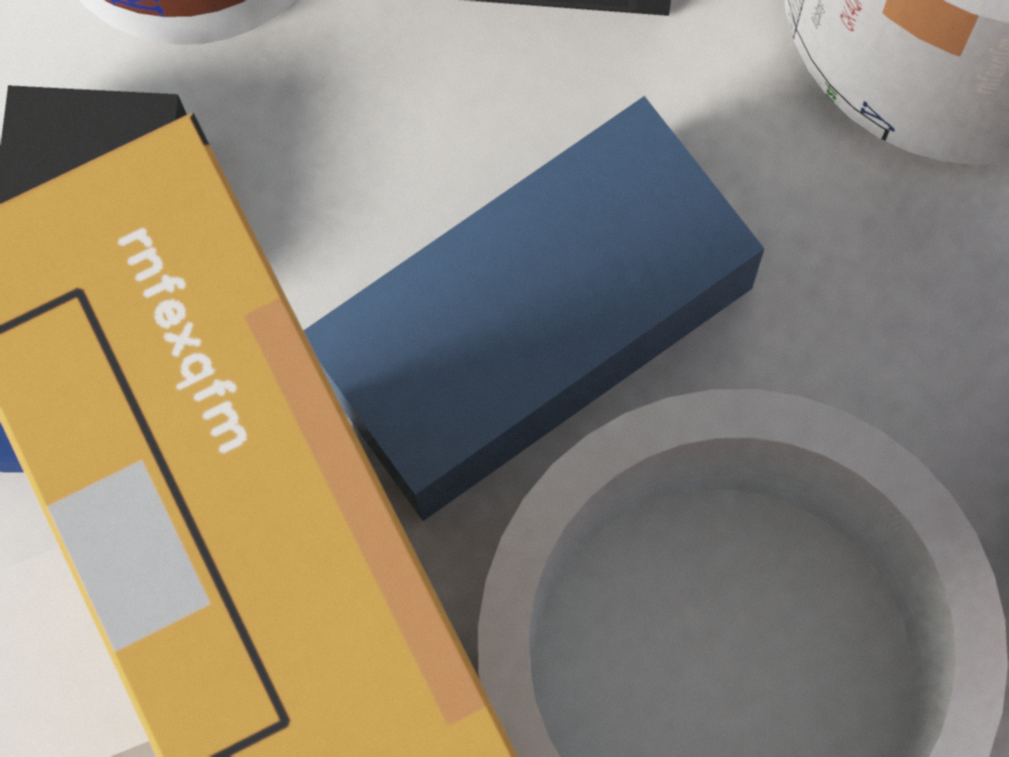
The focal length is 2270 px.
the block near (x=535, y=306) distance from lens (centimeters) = 44.1
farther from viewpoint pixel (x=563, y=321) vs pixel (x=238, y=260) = pixel (x=563, y=321)
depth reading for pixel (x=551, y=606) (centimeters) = 45.5
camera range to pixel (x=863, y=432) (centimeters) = 41.3
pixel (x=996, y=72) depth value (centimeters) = 42.2
